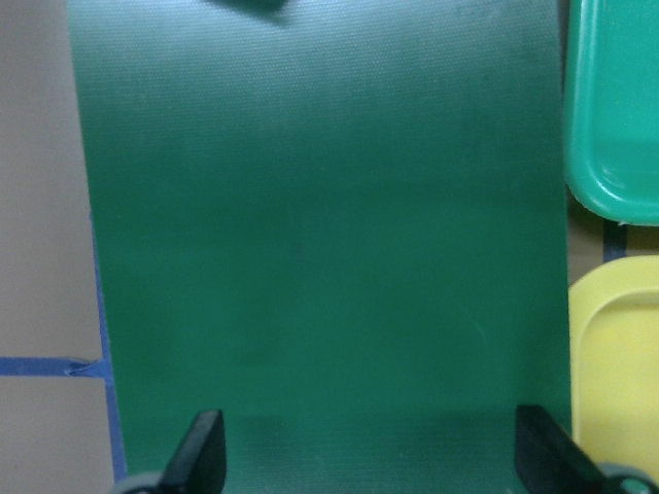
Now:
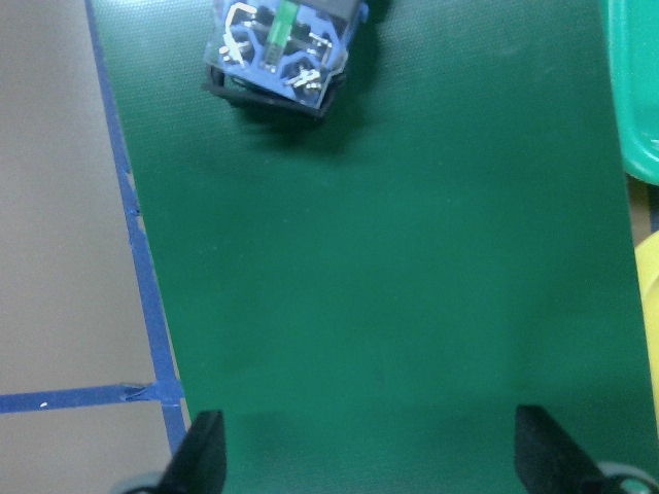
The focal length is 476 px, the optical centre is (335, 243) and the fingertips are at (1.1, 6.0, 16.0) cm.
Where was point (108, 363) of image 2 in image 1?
[56, 336]
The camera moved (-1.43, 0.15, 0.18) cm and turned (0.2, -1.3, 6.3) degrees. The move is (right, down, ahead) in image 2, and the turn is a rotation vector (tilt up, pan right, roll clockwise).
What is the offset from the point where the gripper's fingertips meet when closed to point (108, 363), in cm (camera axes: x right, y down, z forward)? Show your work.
Same point in image 1: (56, 336)
Lens distortion: small
Corrected for the turn = (56, 336) rotated by (-0.2, 1.3, -6.3) degrees = (82, 366)
Parallax in x = 82 − 108 = -26 px
Pixels from centre = 82 − 335 = -253 px
Depth = (focal length × move right − pixels from centre × move ahead) ÷ parallax = (476 × (-1.43) − (-253) × 0.18) ÷ (-26) = (-680.68 − (-45.54)) ÷ (-26) = -635.14 ÷ (-26) = 24.4 cm
Right of the camera = (x − centre x) × depth ÷ focal length = (108 − 335) × 24.4 ÷ 476 = -11.6 cm
Down from the camera = (y − centre y) × depth ÷ focal length = (363 − 243) × 24.4 ÷ 476 = 6.2 cm
Offset = (right, down, depth) − fingertips = (-11.6, 6.2, 24.4) − (1.1, 6.0, 16.0) = (-12.7, 0.2, 8.4) cm
Would the fingertips close on that exact spot? no
